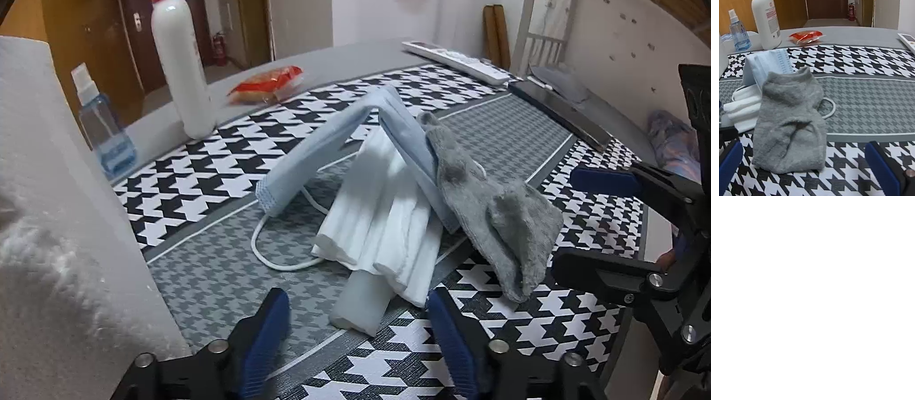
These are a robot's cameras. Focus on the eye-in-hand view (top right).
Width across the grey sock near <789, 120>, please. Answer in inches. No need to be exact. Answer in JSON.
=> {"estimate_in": 3}
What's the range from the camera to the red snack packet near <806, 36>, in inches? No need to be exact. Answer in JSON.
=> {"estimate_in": 13}
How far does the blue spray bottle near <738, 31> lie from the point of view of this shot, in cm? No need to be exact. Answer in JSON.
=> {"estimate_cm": 35}
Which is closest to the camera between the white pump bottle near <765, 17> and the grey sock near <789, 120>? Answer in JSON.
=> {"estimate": "grey sock"}
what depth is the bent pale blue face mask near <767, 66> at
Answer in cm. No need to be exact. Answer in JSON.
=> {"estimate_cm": 16}
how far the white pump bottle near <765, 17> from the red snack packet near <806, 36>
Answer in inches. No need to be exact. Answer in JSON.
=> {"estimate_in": 4}
